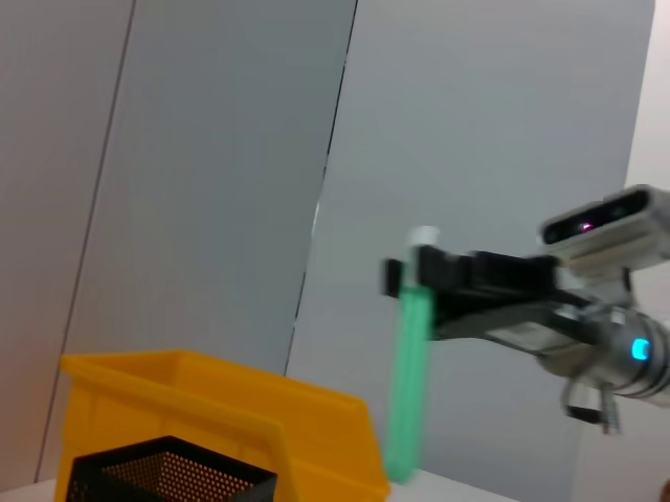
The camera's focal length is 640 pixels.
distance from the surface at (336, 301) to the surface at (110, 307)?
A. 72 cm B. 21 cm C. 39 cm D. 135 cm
C
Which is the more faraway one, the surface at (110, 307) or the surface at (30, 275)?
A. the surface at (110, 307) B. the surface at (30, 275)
A
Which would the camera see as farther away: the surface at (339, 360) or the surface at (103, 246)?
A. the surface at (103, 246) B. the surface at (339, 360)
B
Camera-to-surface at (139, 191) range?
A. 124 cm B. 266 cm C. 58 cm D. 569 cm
C
